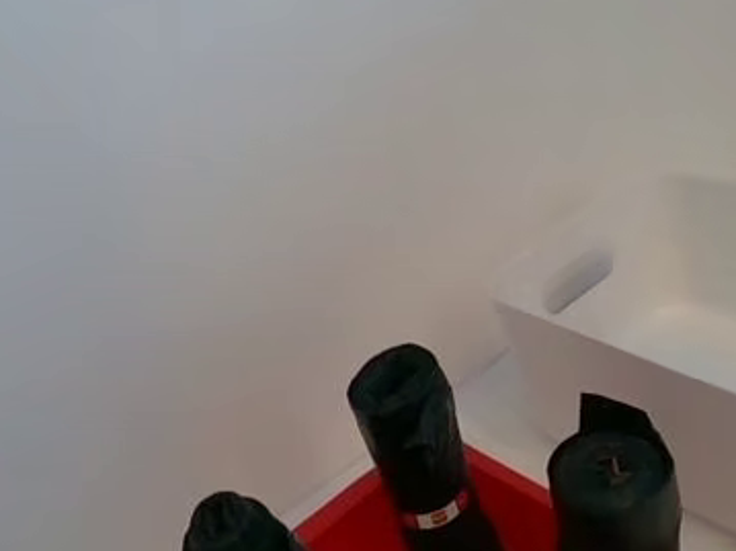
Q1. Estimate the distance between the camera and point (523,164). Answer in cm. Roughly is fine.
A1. Point (523,164) appears at a camera distance of 59cm.

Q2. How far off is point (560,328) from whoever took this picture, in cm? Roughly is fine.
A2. The photo places point (560,328) at a depth of 45cm.

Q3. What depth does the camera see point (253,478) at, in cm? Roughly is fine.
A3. The z-distance from the camera to point (253,478) is 52cm.

